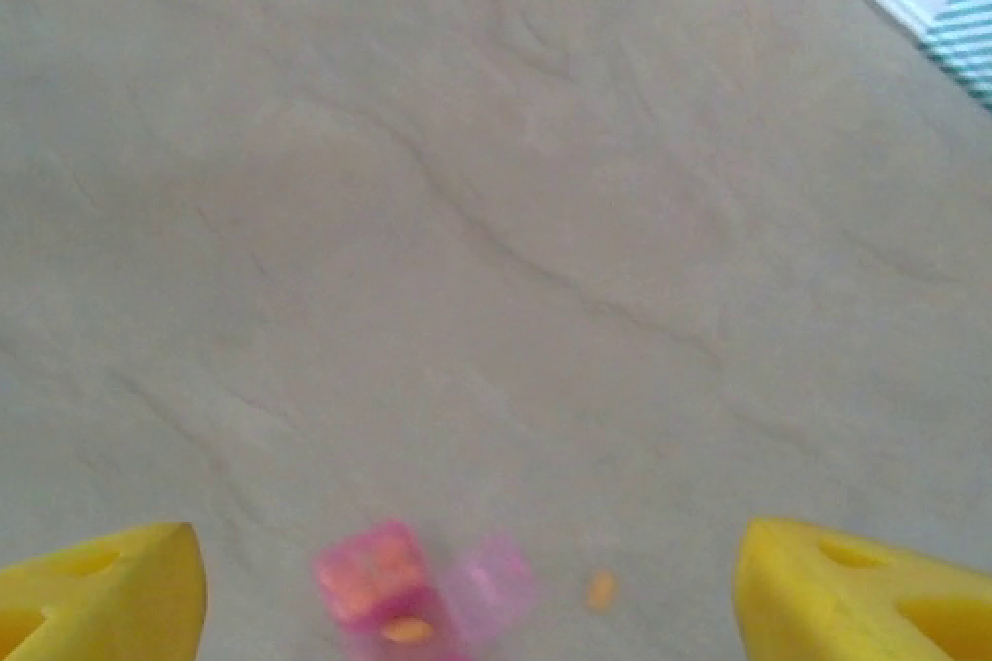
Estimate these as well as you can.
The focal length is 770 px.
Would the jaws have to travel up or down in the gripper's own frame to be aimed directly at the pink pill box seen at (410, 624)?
In the tool frame, the vertical direction toward the pink pill box seen at (410, 624) is down.
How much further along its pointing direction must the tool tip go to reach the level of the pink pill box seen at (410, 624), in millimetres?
It's 140 millimetres.
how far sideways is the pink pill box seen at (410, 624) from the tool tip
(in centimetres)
For the pink pill box seen at (410, 624): 2.0 centimetres left.
